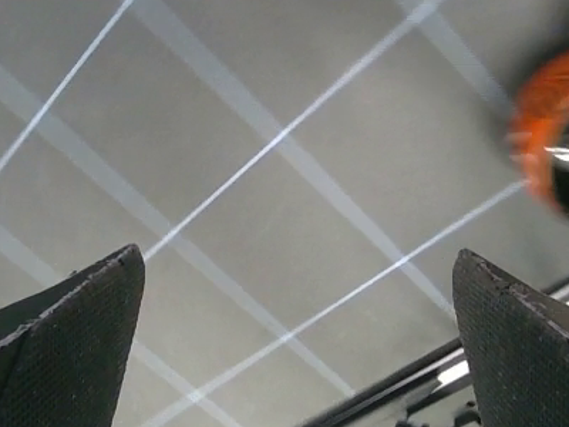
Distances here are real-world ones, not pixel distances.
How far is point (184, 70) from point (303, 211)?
0.108 meters

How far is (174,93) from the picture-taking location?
319mm

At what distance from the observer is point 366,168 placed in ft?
1.049

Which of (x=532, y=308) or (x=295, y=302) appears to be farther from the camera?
(x=295, y=302)

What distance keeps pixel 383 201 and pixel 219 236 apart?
0.109 m

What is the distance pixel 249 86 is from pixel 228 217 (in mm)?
88

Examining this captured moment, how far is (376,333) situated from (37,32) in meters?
0.282

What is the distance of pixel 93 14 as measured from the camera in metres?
0.305

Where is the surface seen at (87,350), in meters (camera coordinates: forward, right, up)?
(0.114, -0.039, -0.028)

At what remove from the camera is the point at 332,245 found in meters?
0.350

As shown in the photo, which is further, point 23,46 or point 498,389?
point 23,46

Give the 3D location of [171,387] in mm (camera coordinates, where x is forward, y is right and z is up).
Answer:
(447, -89, -137)

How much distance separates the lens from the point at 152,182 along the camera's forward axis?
0.353 m

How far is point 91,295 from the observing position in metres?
0.116

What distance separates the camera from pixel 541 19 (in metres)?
0.262

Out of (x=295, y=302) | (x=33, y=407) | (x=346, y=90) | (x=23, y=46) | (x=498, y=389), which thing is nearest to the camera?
(x=33, y=407)

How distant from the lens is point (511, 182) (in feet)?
1.006

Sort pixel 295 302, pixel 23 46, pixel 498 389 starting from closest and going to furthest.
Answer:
pixel 498 389
pixel 23 46
pixel 295 302

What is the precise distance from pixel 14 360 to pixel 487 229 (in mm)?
288

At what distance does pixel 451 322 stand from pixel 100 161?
0.814ft

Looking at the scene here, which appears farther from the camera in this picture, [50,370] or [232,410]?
[232,410]

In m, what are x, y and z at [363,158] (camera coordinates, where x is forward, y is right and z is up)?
(0.317, 0.045, 0.031)

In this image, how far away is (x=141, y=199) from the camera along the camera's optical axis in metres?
0.361
